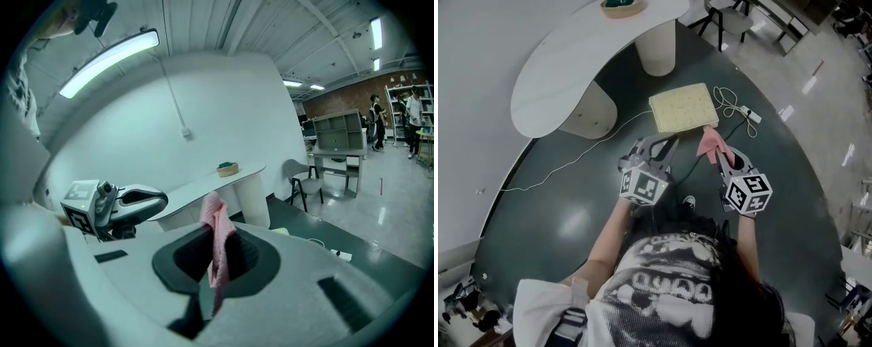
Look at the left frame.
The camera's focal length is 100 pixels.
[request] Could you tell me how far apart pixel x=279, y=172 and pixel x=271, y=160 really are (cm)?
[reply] 28.1
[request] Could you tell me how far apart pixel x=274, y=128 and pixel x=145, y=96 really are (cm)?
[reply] 184.5
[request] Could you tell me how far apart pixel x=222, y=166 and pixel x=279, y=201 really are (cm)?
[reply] 112.3
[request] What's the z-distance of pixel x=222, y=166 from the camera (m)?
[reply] 0.982
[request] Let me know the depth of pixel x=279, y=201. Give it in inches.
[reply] 55.0
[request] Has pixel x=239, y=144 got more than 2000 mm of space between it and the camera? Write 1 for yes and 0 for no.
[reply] 0
